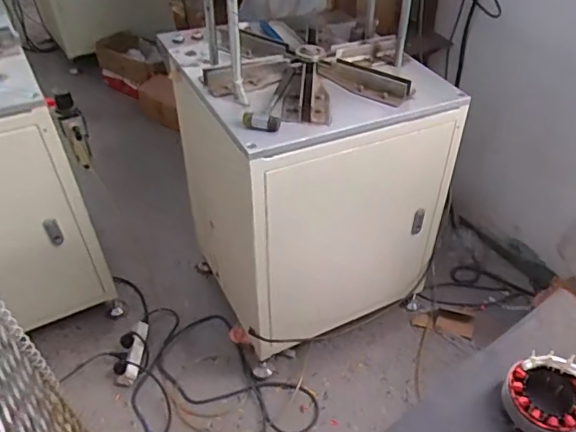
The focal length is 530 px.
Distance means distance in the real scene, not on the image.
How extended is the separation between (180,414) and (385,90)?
941 millimetres

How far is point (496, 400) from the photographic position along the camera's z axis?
553 mm

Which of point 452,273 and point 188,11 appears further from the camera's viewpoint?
point 188,11

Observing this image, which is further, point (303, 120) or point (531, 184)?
point (531, 184)

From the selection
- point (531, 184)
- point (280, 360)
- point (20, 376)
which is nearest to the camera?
point (20, 376)

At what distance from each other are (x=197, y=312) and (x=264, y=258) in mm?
554

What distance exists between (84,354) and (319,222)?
30.94 inches

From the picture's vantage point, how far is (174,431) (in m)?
1.35

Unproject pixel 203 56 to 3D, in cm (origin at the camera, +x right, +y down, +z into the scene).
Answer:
(-19.7, -38.1, 129.3)

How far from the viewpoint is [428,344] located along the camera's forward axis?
1.49 metres

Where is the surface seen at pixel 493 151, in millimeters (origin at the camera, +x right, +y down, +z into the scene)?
(693, -220, 1714)

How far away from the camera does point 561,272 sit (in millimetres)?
1602

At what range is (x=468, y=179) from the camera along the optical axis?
183.2 centimetres

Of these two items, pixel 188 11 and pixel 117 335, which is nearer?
pixel 117 335

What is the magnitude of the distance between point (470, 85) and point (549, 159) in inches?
13.77

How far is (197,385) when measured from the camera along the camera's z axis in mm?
1443

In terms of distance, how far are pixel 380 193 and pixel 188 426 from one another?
0.76 m

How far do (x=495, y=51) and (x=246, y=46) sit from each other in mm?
781

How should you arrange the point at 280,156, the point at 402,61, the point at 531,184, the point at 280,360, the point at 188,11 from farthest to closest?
the point at 188,11
the point at 531,184
the point at 280,360
the point at 402,61
the point at 280,156

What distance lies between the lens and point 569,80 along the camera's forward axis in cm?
138.7

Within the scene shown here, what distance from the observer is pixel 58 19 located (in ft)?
8.19

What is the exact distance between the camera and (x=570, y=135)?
143.6 cm

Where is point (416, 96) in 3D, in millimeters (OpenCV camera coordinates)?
(286, -267, 1152)
